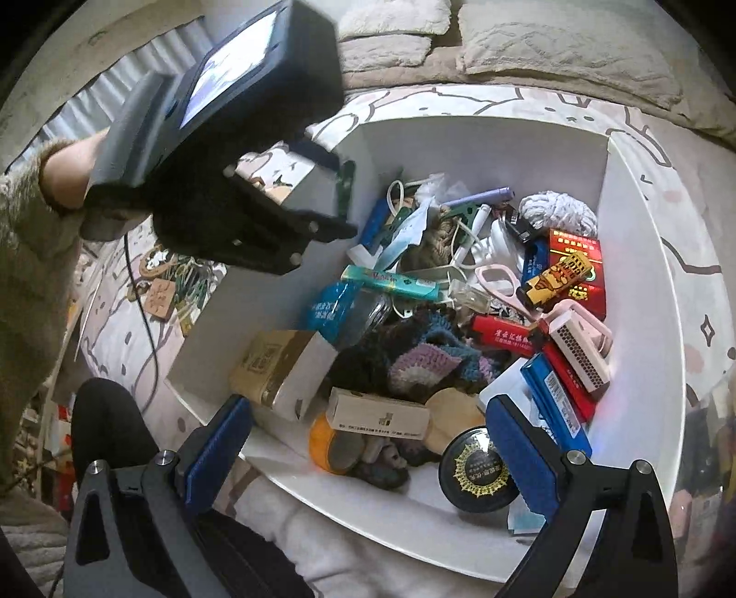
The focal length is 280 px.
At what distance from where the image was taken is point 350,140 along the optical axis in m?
0.252

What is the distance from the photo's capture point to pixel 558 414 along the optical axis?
0.133 meters

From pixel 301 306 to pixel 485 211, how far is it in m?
0.190

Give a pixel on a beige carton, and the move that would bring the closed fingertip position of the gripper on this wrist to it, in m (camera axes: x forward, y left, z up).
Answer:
[380, 414], offset (0.014, -0.004, -0.015)

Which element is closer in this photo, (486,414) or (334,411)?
(486,414)

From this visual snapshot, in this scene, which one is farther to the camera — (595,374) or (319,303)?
(319,303)

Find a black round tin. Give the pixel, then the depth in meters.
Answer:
[479, 474], 0.120 meters

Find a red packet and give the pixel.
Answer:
[594, 297]

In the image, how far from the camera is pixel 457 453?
0.435ft

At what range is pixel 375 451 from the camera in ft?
0.587

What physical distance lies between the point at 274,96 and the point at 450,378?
168mm

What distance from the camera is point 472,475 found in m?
0.121

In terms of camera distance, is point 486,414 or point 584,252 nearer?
point 486,414

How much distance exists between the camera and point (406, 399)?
0.181 meters

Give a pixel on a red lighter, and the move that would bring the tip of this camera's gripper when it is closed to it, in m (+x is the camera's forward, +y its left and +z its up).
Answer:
[504,334], offset (0.051, -0.091, 0.025)

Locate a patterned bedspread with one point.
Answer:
(690, 230)

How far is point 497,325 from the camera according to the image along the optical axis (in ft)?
0.598

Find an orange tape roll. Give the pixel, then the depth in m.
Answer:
(329, 442), 0.149 m

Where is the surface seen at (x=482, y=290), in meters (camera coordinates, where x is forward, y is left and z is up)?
(0.216, -0.090, 0.021)

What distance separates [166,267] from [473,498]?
565 mm

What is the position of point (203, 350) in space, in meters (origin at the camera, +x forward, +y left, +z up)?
(0.164, 0.111, -0.022)

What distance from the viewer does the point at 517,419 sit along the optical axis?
0.286ft

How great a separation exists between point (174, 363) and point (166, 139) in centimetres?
13.1
